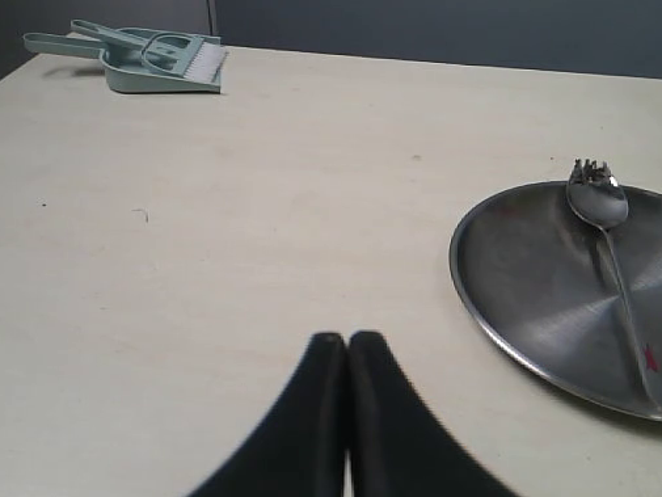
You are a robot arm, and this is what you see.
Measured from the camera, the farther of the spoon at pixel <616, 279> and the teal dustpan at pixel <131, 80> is the teal dustpan.
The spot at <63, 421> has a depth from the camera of 0.317 meters.
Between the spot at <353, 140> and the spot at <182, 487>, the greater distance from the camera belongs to the spot at <353, 140>.
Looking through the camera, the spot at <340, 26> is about 0.932 meters away.
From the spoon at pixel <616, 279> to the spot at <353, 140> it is 0.235 meters.
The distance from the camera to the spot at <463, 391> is 0.334 meters.
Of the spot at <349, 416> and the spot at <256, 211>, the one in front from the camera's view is the spot at <349, 416>.
